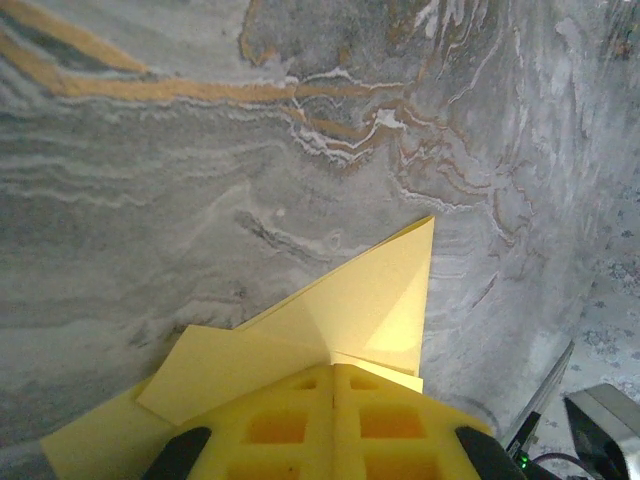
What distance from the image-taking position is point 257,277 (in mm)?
67

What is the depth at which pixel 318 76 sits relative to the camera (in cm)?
6.3

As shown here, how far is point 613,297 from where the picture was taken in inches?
23.62

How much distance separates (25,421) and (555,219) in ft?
0.844

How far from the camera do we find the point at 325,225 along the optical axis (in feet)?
0.251

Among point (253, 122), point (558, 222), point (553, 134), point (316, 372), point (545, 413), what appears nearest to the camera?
point (253, 122)

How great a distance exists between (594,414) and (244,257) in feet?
0.657

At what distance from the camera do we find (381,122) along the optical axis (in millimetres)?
80

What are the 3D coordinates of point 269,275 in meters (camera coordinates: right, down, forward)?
(-0.010, 0.006, 0.069)

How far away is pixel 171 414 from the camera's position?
0.205 ft

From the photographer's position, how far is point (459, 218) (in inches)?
4.88

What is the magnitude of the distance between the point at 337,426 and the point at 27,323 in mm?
46

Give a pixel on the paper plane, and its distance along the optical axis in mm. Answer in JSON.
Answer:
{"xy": [370, 300], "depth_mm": 96}

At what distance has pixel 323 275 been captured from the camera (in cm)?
8.1

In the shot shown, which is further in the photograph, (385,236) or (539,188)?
(539,188)

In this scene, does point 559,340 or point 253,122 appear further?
point 559,340

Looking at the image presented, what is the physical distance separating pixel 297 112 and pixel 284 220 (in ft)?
0.059

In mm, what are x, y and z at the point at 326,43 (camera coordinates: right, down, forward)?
(0, -32, 63)
